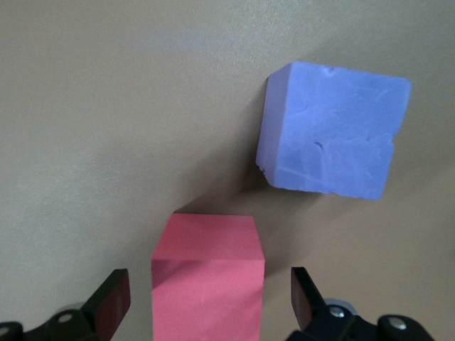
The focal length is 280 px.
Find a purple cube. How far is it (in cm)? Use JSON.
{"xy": [331, 131], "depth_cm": 12.8}
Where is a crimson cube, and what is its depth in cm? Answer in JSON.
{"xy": [208, 274], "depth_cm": 13.6}
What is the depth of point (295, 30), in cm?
17.1
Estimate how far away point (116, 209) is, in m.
0.193
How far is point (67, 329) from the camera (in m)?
0.096
